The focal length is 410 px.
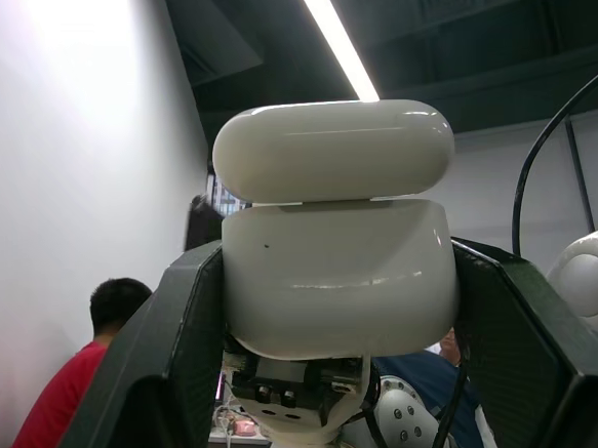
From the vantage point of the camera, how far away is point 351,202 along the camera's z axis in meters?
0.092

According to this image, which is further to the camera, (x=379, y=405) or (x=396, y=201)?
(x=379, y=405)

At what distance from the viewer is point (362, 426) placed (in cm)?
23.7

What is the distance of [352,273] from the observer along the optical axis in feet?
0.277

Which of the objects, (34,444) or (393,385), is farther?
(34,444)

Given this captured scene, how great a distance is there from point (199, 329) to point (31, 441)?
1.049 meters

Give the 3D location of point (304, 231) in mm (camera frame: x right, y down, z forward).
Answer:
(1, 2, 88)

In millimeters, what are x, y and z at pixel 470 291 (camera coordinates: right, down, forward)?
(36, 14, 87)

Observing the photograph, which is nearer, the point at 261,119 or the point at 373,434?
the point at 261,119

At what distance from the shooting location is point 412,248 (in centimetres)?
8.6

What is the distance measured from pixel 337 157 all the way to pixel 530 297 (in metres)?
0.043

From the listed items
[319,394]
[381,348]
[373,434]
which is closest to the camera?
[381,348]

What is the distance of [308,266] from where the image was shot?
0.086 meters

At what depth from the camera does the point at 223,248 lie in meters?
0.093

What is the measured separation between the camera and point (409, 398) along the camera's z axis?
0.870 ft

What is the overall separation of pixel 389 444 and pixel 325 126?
221 millimetres

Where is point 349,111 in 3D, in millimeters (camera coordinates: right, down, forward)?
(11, -24, 86)

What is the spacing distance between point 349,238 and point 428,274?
1.8cm

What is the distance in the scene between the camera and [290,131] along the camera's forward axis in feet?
0.276

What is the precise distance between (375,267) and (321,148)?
1.06 inches

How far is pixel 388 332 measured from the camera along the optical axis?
0.082m

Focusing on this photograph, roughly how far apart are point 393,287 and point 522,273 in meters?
0.024

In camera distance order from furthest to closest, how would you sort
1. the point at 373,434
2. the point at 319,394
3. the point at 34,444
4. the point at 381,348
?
the point at 34,444 > the point at 373,434 > the point at 319,394 > the point at 381,348
